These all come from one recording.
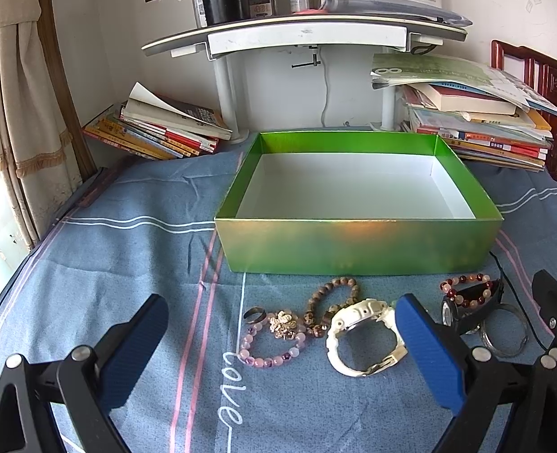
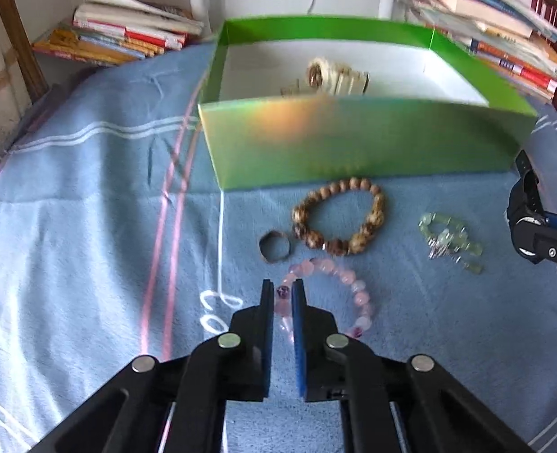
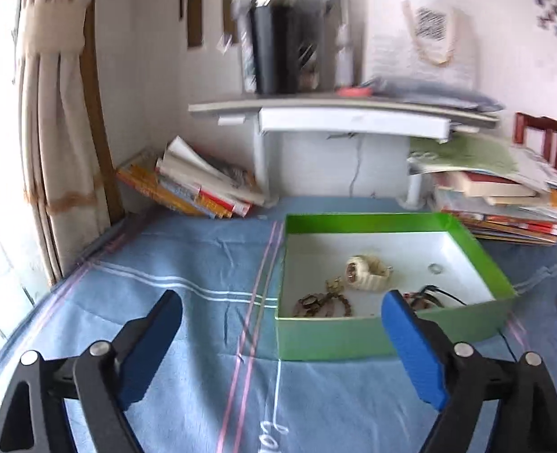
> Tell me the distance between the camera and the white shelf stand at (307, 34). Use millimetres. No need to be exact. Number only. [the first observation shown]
265
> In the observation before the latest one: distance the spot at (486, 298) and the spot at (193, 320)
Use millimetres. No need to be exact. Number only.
189
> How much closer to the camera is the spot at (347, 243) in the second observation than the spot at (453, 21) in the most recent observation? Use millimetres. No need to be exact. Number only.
160
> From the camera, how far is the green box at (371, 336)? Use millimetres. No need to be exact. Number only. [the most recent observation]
246
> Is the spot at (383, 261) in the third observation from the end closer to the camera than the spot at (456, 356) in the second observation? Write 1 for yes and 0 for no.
0
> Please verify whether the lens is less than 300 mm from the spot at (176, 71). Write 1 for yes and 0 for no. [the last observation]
0
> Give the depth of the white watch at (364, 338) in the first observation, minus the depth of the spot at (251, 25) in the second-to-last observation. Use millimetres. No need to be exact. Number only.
-39
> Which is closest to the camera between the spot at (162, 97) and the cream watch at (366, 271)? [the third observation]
cream watch at (366, 271)
